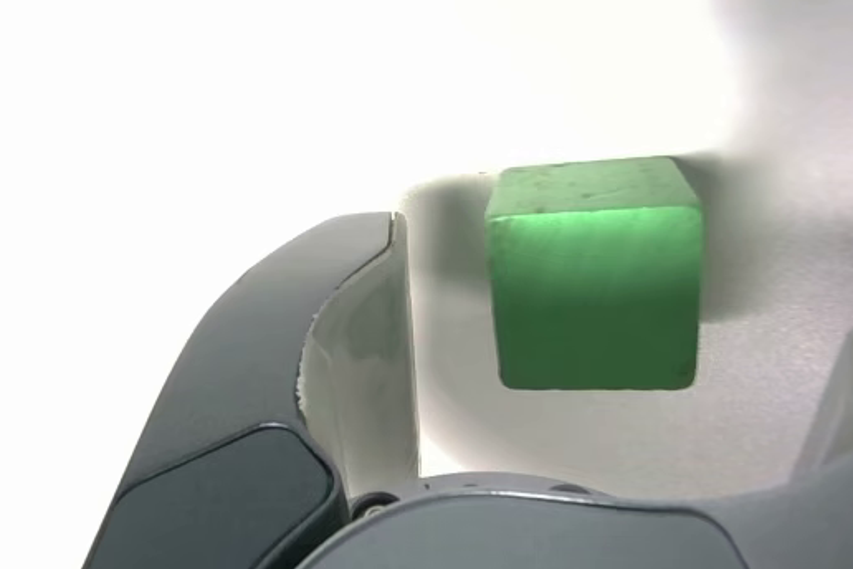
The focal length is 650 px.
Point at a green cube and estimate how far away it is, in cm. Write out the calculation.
Pixel: (594, 242)
Opposite edges: (490, 275), (700, 272)
Apparent size = √((700 − 490)² + (275 − 272)²) = 210 px
True size ≈ 3.7 cm
Distance from the camera = focal length × true size ÷ apparent size = 650 × 3.7 ÷ 210 = 11.5 cm
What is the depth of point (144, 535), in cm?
6.6
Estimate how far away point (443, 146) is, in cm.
16.1
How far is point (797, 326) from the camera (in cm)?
15.9
